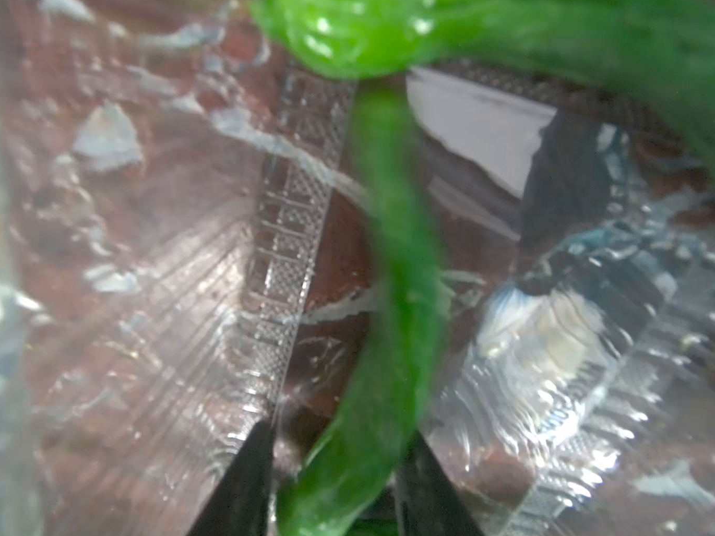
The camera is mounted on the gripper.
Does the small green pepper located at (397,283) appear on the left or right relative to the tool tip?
right

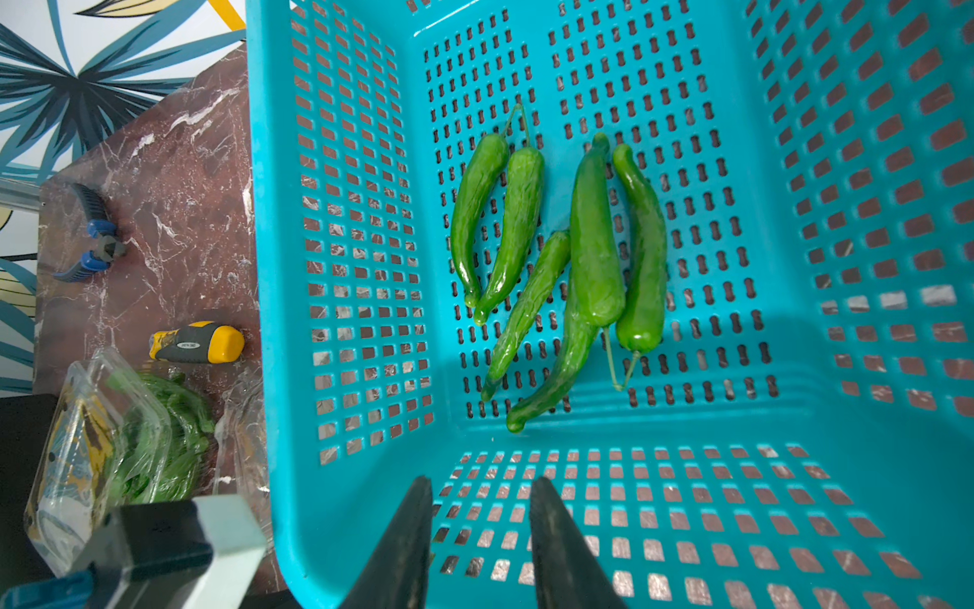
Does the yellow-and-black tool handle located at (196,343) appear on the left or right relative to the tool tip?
left

